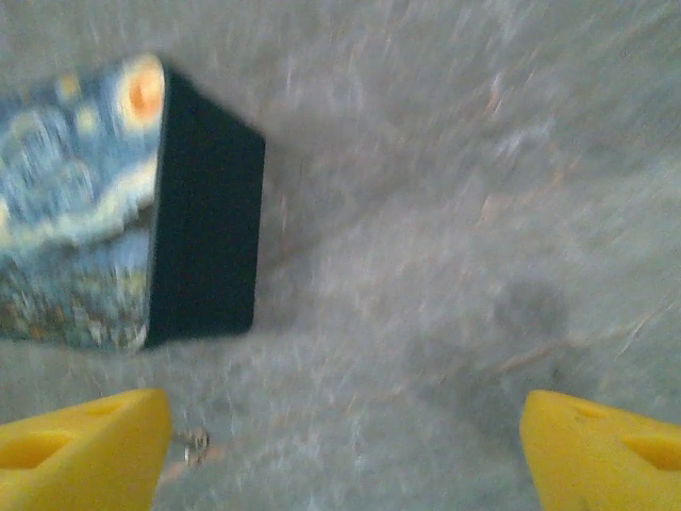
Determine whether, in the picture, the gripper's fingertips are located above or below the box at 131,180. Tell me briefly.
The gripper's fingertips appear below the box at 131,180 in the picture.
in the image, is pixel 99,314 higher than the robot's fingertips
Yes.
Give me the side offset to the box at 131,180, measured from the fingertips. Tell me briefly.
For the box at 131,180: 0.091 metres to the left.
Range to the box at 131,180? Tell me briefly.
It's about 0.175 metres away.
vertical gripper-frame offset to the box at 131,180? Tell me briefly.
You need 0.023 metres up.
